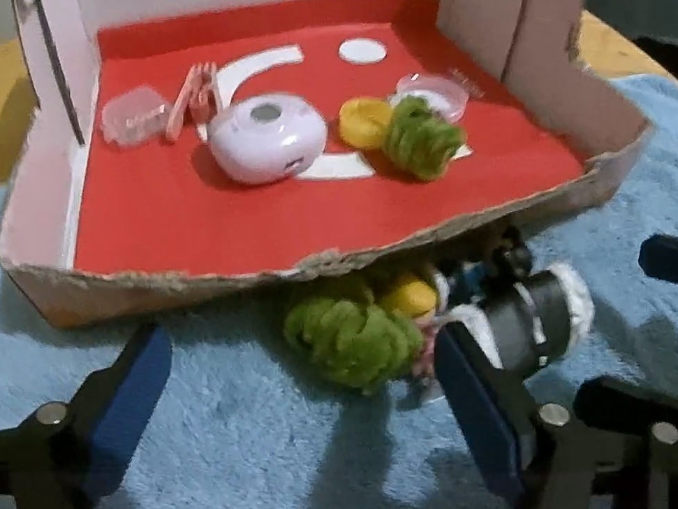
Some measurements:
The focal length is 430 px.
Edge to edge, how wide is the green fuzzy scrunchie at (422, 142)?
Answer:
3 cm
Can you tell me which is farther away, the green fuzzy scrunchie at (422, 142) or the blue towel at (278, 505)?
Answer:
the green fuzzy scrunchie
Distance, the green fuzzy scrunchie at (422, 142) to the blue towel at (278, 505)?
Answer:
15 cm
